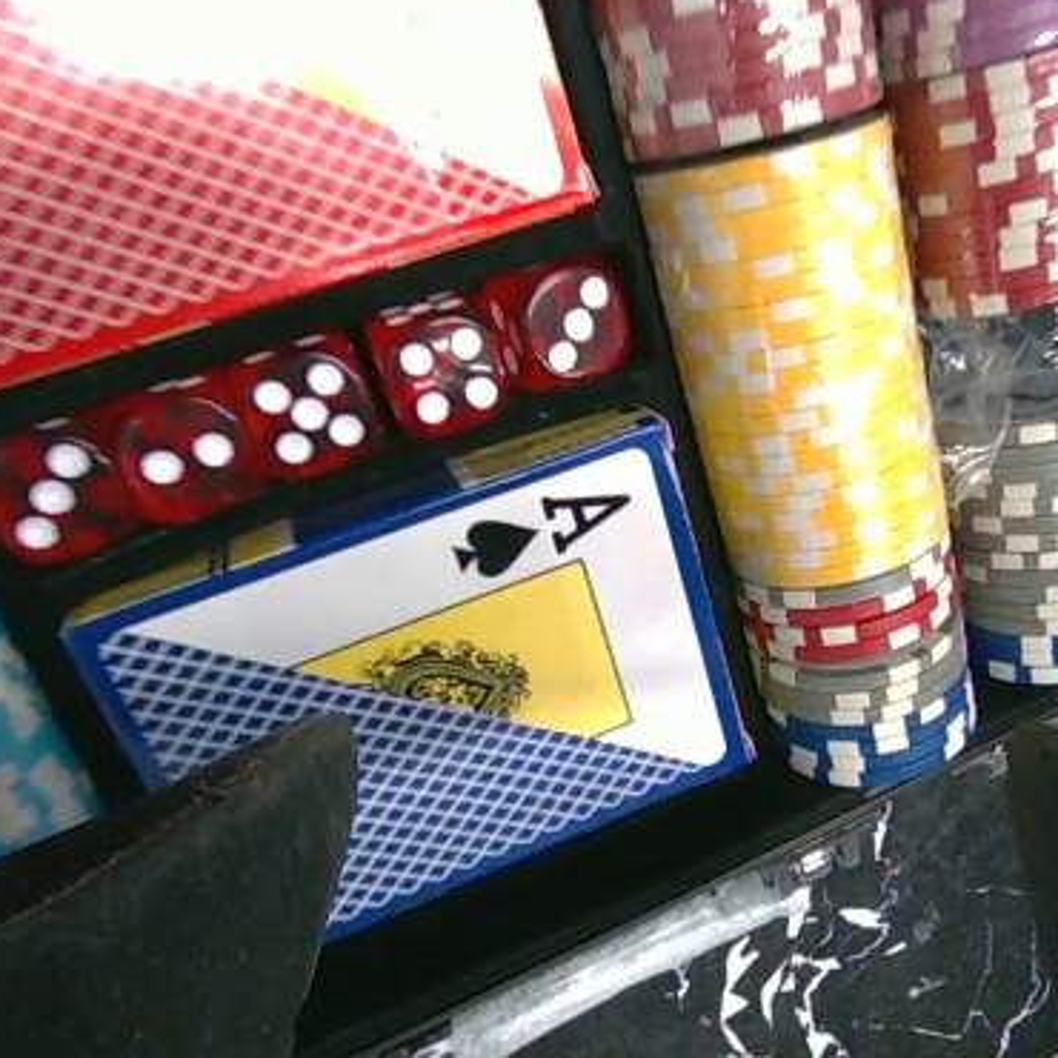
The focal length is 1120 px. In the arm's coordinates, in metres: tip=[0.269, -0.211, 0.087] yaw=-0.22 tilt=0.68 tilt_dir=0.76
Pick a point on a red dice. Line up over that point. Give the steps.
Red dice: at (58, 501)
Where the gripper would land: (585, 657)
Gap right in the image ≈ -0.071 m
Gap up in the image ≈ 0.030 m
Image right, in the arm's axes = (cos(yaw), sin(yaw)) = (cos(-0.22), sin(-0.22)) = (0.976, -0.218)
Image up, in the arm's axes = (-sin(yaw), cos(yaw)) = (0.218, 0.976)
Move = gap right × image right + gap up × image up = -0.071 × (0.976, -0.218) + 0.030 × (0.218, 0.976) = (-0.063, 0.045) m
Goal = tip + move = (0.269, -0.211) + (-0.063, 0.045) = (0.206, -0.166) m
Length of the move = √((-0.063)² + 0.045²) = 0.077 m
Lined up already (within 0.02 m)? 0.077 ≥ 0.02, so no
